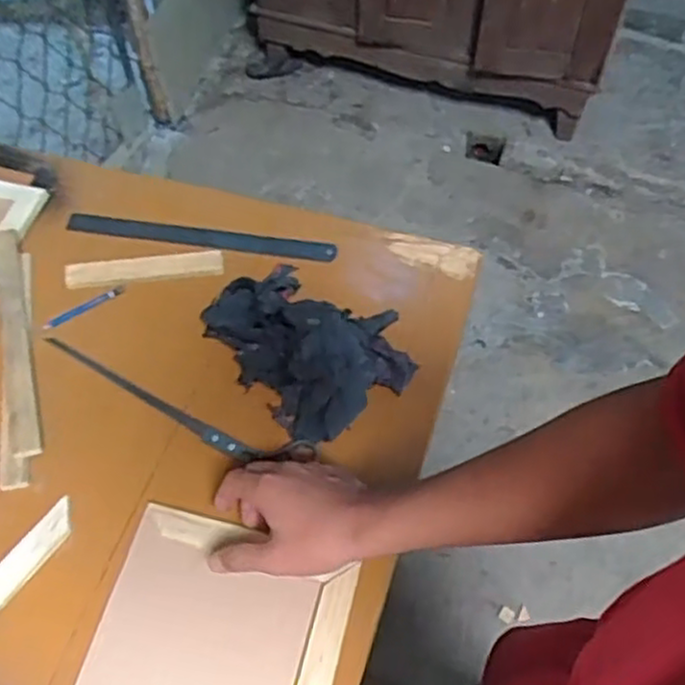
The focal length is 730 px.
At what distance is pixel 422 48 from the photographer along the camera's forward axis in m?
1.98

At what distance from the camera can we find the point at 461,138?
7.162 feet

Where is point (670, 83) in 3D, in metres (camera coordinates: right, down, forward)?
(0.940, -0.739, 2.167)

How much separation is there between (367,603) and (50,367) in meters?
0.40

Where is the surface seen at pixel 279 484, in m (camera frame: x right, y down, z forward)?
(-0.050, 0.112, 0.561)

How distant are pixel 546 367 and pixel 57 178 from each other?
3.852 feet

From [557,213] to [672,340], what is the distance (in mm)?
468

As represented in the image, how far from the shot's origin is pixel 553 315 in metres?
1.77

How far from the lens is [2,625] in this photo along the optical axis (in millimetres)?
609

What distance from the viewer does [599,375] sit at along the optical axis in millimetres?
1697

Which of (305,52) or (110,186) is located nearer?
(110,186)

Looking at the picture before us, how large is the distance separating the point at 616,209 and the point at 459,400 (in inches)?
29.93

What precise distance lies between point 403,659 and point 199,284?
88.9 cm

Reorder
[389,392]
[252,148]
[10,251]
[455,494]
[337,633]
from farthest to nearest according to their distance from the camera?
[252,148] → [10,251] → [389,392] → [337,633] → [455,494]

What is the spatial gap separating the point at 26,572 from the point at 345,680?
0.983ft

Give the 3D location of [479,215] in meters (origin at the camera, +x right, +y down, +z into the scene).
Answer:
(0.359, -0.328, 1.940)

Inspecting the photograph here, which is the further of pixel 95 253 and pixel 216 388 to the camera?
pixel 95 253

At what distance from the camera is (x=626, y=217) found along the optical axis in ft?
6.50

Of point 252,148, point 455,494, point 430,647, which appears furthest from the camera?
point 252,148

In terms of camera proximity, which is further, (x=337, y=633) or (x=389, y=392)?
(x=389, y=392)

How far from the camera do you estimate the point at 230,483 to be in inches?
23.57

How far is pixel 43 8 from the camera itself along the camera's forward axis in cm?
169.9

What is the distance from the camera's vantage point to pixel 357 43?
204.6 cm
